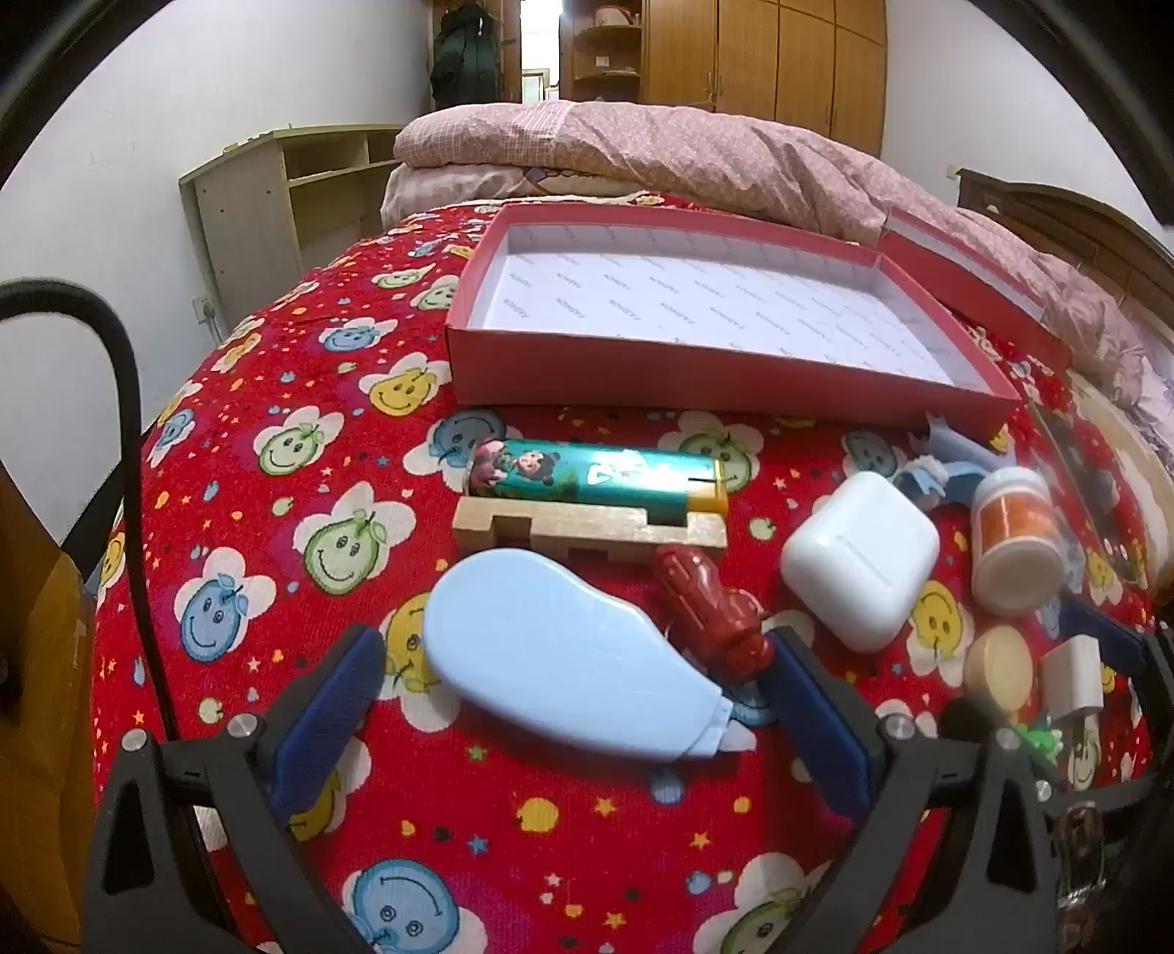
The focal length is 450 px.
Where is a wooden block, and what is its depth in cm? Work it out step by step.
Location: (587, 525)
Edge pixels: (452, 523), (726, 542)
Span in the image = sqrt((726 - 452)^2 + (542 - 523)^2) = 275 px
Physical span: about 7.6 cm
Distance = focal length * physical span / span in the image = 450 * 7.6 / 275 = 12.4 cm
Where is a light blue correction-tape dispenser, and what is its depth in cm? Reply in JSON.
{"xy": [565, 652], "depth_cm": 9.6}
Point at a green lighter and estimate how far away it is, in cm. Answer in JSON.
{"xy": [599, 478], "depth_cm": 13.1}
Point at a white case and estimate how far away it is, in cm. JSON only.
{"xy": [858, 561], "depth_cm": 10.0}
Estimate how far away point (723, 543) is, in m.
0.116
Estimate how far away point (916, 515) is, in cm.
11.0
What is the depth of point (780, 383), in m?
0.145
